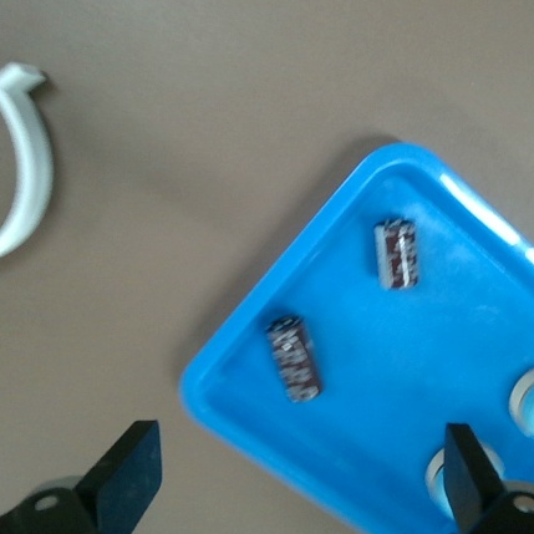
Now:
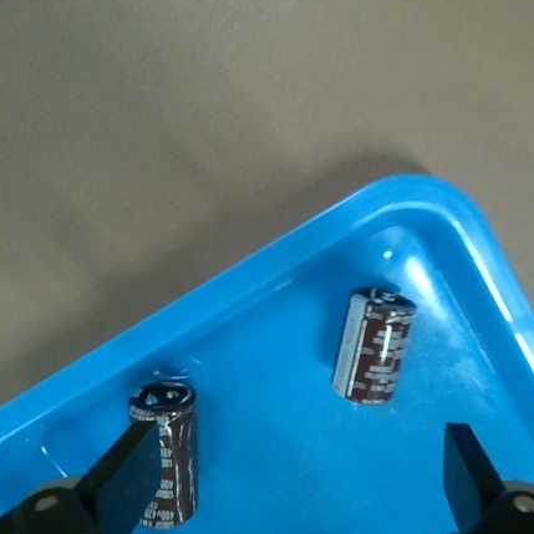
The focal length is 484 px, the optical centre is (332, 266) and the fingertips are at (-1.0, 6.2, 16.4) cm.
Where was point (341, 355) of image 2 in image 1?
[379, 266]
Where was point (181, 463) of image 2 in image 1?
[308, 357]
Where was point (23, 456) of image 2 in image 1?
[214, 385]
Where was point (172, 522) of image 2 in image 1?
[314, 393]
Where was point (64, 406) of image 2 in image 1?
[227, 350]
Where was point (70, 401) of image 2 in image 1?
[229, 346]
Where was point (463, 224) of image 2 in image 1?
[425, 165]
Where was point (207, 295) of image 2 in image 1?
[291, 255]
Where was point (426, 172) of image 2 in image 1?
[395, 140]
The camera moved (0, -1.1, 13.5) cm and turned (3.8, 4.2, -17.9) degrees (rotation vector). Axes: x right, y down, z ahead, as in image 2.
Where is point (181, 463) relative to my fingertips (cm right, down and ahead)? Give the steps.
Same point in image 1: (308, 357)
Lens distortion: small
Without the rotation = (308, 357) rotated by (-3.8, -4.2, 17.9) degrees = (240, 373)
Shift in y = 373 - 463 = -90 px
Pixels from centre = 373 - 266 = 107 px
Depth = (focal length · move down - pixels from centre · move ahead) / shift = (484 · (-1.1) - 107 · 13.5) / (-90) = (-532.4 - 1444.5) / (-90) = -1976.9 / (-90) = 22.0 cm
Right of the camera = (x - centre x) · depth / focal length = (181 - 332) · 22.0 / 484 = -6.9 cm
Down from the camera = (y - centre y) · depth / focal length = (463 - 266) · 22.0 / 484 = 9.0 cm
From the fingertips = (right, down, depth) - fingertips = (-6.9, 9.0, 22.0) - (-1.0, 6.2, 16.4) = (-5.9, 2.8, 5.6) cm
Would closing now pinch that exact spot? no
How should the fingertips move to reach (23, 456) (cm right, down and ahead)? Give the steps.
Same point in image 1: (214, 385)
Lens distortion: small
Without the rotation = (214, 385) rotated by (-3.8, -4.2, 17.9) degrees = (136, 373)
Shift in x = 136 - 23 = 113 px
Pixels from centre = 136 - 332 = -196 px
Depth = (focal length · move right - pixels from centre · move ahead) / shift = (484 · 0 - (-196) · 13.5) / 113 = (0 - (-2646)) / 113 = 2646 / 113 = 23.4 cm
Right of the camera ≈ -15.1 cm
Down from the camera ≈ 9.3 cm
From the fingertips = (right, down, depth) - fingertips = (-15.1, 9.3, 23.4) - (-1.0, 6.2, 16.4) = (-14.1, 3.1, 7.0) cm
Would closing now pinch that exact spot? no
